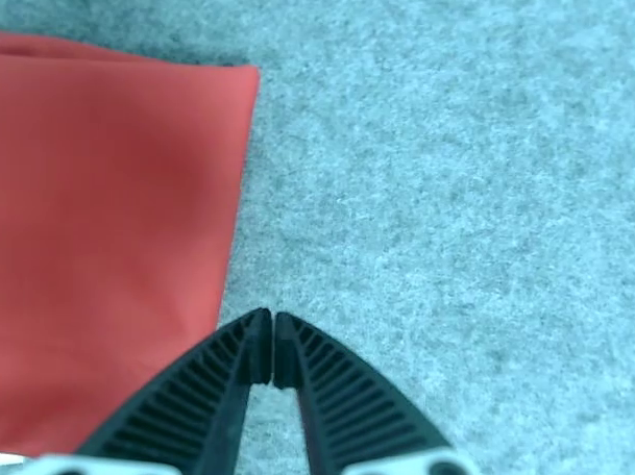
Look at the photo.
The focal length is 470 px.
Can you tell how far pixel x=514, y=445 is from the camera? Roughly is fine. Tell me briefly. From the viewpoint of this photo, pixel x=514, y=445 is 7 inches away.
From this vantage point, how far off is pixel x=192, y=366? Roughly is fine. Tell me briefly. Relative to the camera, pixel x=192, y=366 sits at a depth of 4 inches.
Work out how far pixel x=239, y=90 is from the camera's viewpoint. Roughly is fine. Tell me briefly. Along the camera's viewing axis, pixel x=239, y=90 is 7 inches out.
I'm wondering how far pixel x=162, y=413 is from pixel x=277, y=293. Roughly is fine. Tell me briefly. From pixel x=277, y=293 to pixel x=162, y=413 it is 4 inches.
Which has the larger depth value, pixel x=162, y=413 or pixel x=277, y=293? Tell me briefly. Comparing pixel x=277, y=293 and pixel x=162, y=413, the more distant object is pixel x=277, y=293.
